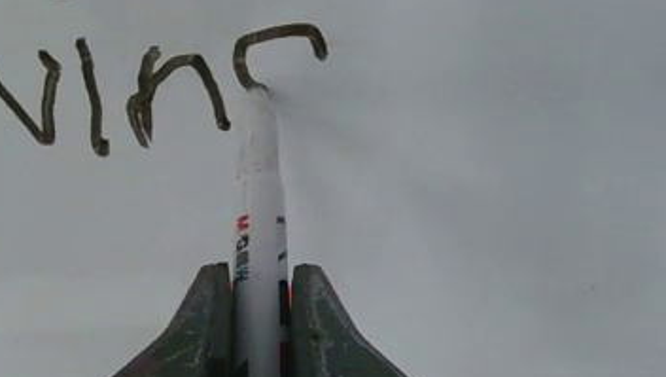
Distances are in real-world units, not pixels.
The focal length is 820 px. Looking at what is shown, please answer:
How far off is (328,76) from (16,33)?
0.067 meters

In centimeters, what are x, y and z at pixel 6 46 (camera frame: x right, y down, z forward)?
(-7.0, -3.1, 17.2)

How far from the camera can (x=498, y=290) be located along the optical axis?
232mm

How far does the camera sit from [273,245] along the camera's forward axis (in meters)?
0.143

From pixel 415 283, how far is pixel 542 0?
0.094 metres

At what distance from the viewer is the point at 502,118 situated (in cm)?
18.6

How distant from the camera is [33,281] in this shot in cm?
23.0

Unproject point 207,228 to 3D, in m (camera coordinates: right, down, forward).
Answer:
(-0.033, 0.010, 0.214)

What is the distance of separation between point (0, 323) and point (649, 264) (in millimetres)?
188

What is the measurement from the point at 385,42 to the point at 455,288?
88 mm

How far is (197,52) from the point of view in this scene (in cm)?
17.3

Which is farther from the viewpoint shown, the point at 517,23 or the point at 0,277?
the point at 0,277

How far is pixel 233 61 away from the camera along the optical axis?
0.175 metres

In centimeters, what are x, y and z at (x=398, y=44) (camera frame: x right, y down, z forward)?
(1.3, -3.0, 17.2)

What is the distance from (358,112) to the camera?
0.607ft

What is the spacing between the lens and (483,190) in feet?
0.668

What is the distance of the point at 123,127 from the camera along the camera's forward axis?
188 millimetres

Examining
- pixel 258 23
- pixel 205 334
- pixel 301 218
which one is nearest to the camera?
pixel 205 334

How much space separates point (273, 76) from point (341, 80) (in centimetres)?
1.5

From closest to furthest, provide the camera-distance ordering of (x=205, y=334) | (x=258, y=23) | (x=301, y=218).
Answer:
(x=205, y=334) → (x=258, y=23) → (x=301, y=218)

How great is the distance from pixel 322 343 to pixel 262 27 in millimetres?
88

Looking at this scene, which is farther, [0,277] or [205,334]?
[0,277]

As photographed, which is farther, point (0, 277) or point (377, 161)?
point (0, 277)
